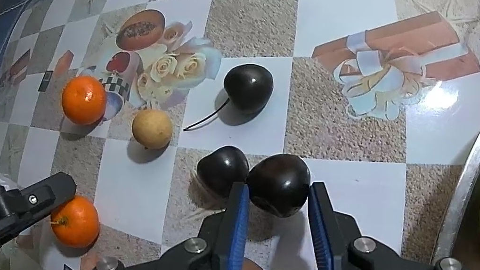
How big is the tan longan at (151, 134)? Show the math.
Real size ≈ 2.5 cm
Edge pixels: (150, 150), (154, 108)
Size in the image = √((154 - 150)² + (150 - 108)²) = 42 px
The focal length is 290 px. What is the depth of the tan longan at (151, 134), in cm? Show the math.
Distance from the camera = focal length · real size / size in the image = 290 · 2.5 / 42 = 17.3 cm
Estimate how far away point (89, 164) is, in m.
0.185
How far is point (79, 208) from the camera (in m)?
0.151
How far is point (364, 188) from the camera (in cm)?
14.0
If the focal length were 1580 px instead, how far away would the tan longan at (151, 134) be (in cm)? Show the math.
Distance from the camera = focal length · real size / size in the image = 1580 · 2.5 / 42 = 94.0 cm
